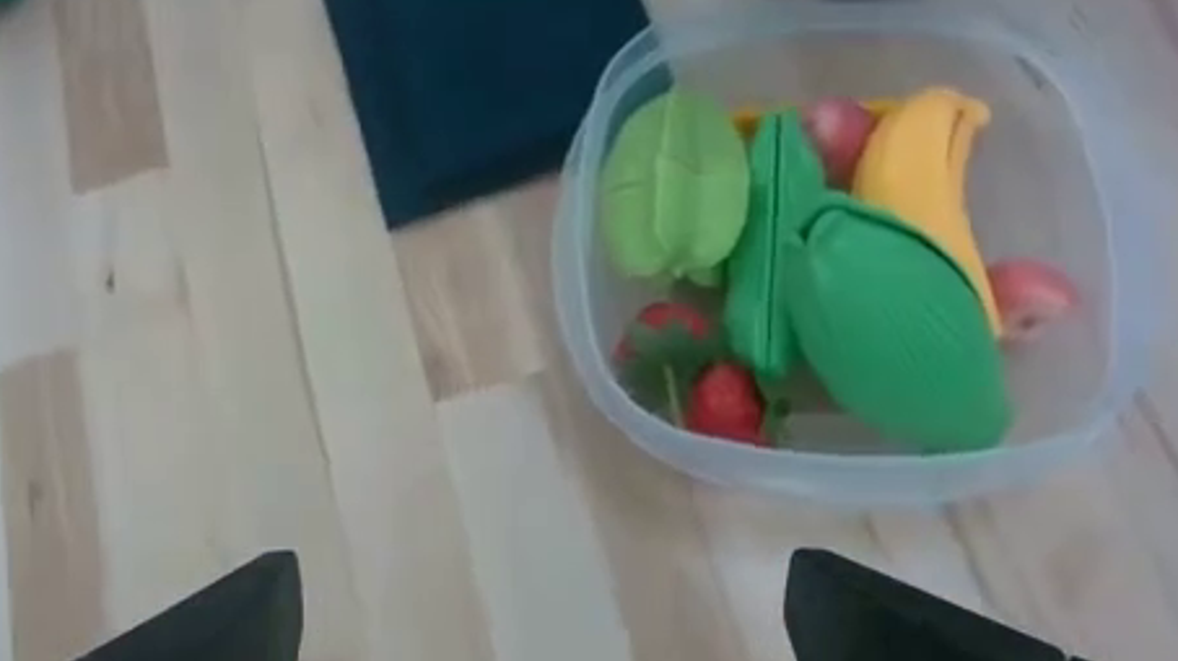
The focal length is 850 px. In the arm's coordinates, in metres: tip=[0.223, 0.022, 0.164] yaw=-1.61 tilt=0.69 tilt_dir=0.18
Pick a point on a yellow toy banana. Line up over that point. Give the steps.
Yellow toy banana: at (925, 159)
Spot straight below the gripper: (596, 659)
Error right in the picture ≈ 0.115 m
Error up in the picture ≈ 0.156 m
Picture right, in the arm's axes = (cos(yaw), sin(yaw)) = (cos(-1.61), sin(-1.61)) = (-0.039, -0.999)
Picture up, in the arm's axes = (-sin(yaw), cos(yaw)) = (0.999, -0.039)
Move = error right * picture right + error up * picture up = 0.115 * (-0.039, -0.999) + 0.156 * (0.999, -0.039) = (0.151, -0.121) m
New position = tip + move = (0.223, 0.022) + (0.151, -0.121) = (0.374, -0.099) m
Length of the move = sqrt(0.151^2 + (-0.121)^2) = 0.193 m
Lined up to begin with (within 0.02 m)? 0.193 >= 0.02, so no
